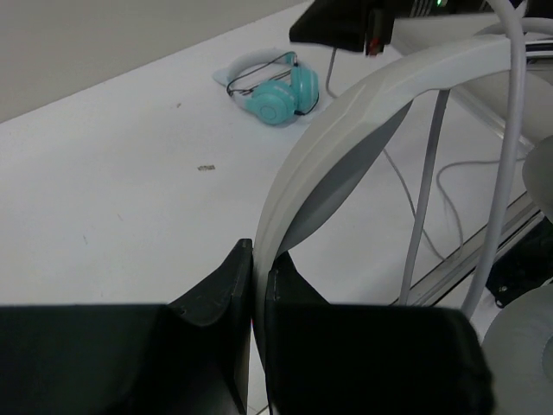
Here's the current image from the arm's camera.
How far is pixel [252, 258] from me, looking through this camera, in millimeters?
118 mm
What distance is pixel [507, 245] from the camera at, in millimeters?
592 mm
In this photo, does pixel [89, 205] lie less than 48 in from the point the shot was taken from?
yes
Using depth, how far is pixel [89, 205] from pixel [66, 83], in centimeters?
27.6 cm
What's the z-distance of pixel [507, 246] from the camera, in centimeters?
58.9 cm
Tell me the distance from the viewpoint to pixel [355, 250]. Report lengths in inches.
22.8 in
